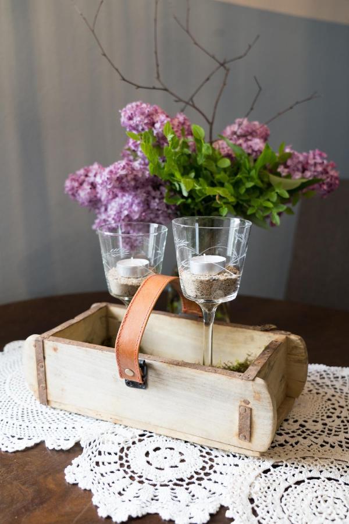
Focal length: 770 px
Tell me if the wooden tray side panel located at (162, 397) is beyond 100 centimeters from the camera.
no
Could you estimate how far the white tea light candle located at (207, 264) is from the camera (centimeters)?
It's about 78.0 centimeters away.
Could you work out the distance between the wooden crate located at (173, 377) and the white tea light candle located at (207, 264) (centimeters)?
About 11.9 centimeters.
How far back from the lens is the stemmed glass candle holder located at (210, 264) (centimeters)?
The depth is 78.0 centimeters.
